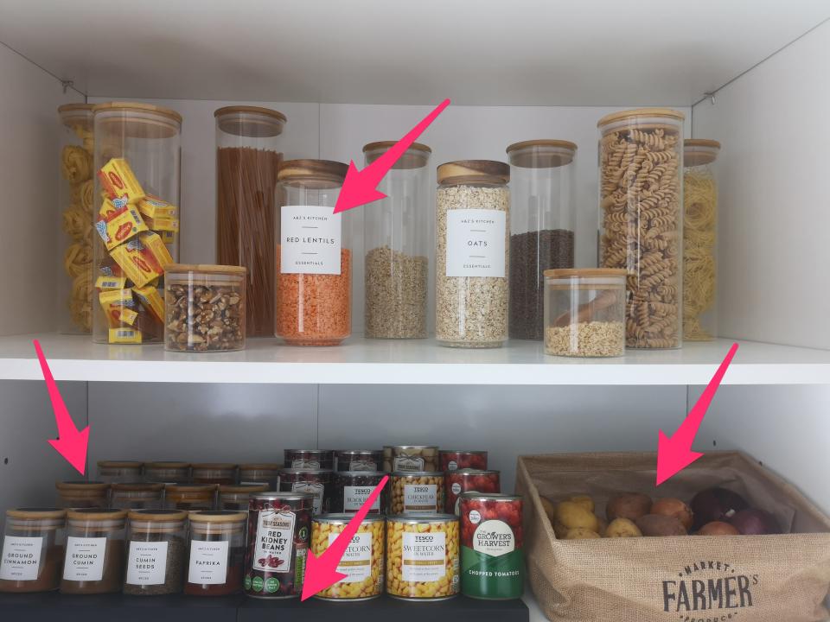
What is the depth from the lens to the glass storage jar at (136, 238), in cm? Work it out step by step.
Opposite edges: (135, 103), (135, 345)
Real size across the line of sight ≈ 34.2 cm
Size in pixels = 345 - 103 = 242 px
Focal length ≈ 700 px
Distance = focal length * real size / size in pixels = 700 * 34.2 / 242 = 98.9 cm
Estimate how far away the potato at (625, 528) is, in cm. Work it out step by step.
Opposite edges: (604, 533), (642, 533)
Real size across the line of sight ≈ 5.2 cm
Size in pixels = 642 - 604 = 38 px
Distance = focal length * real size / size in pixels = 700 * 5.2 / 38 = 95.8 cm
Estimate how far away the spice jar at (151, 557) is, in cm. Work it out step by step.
Opposite edges: (155, 510), (155, 594)
Real size across the line of sight ≈ 10.6 cm
Size in pixels = 594 - 510 = 84 px
Distance = focal length * real size / size in pixels = 700 * 10.6 / 84 = 88.3 cm
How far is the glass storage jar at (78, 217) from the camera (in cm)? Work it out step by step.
Opposite edges: (75, 103), (75, 331)
Real size across the line of sight ≈ 36.0 cm
Size in pixels = 331 - 103 = 228 px
Distance = focal length * real size / size in pixels = 700 * 36.0 / 228 = 110.5 cm
